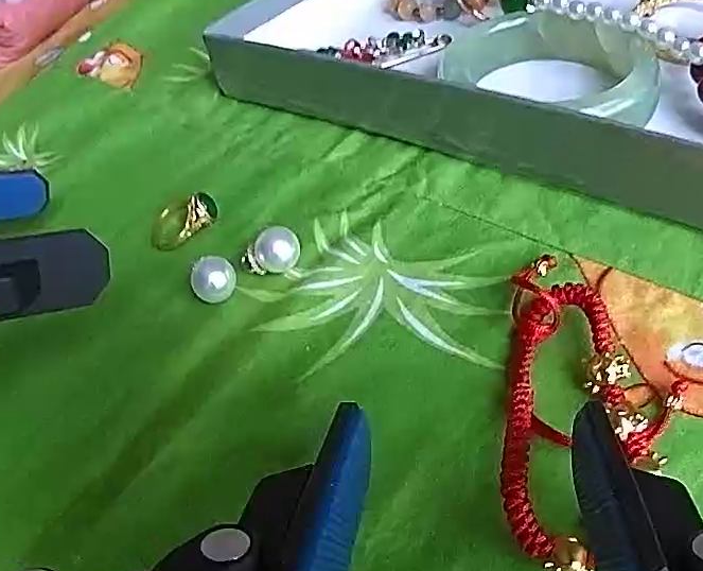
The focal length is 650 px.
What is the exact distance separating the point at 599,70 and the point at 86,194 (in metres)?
0.21

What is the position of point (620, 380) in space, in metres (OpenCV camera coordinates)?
(0.063, 0.023, 0.144)

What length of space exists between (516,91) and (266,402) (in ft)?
0.48

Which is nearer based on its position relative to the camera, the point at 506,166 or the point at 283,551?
the point at 283,551

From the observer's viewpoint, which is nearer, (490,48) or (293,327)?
(293,327)

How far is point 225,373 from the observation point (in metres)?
0.18

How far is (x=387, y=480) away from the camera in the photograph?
0.473ft

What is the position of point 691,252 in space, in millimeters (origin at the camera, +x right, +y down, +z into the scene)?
(93, -9, 163)

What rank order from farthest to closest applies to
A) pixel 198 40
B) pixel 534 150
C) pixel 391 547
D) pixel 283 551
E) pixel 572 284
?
pixel 198 40, pixel 534 150, pixel 572 284, pixel 391 547, pixel 283 551

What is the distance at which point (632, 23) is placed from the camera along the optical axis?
0.20 metres

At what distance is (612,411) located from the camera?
13.9cm

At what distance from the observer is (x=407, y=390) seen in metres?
0.16

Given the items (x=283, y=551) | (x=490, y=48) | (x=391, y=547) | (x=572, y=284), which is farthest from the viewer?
(x=490, y=48)

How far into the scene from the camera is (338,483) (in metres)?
0.10

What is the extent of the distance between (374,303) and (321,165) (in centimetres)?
6.8

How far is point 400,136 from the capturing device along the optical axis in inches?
8.74

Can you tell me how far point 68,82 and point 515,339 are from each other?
305 mm

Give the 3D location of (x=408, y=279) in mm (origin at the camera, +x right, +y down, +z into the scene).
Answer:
(16, -2, 182)

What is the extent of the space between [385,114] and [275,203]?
0.05 meters

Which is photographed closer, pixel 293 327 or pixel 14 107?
pixel 293 327

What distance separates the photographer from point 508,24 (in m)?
0.23

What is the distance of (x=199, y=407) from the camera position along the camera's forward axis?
17.1 centimetres

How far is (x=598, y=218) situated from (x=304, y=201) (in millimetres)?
95
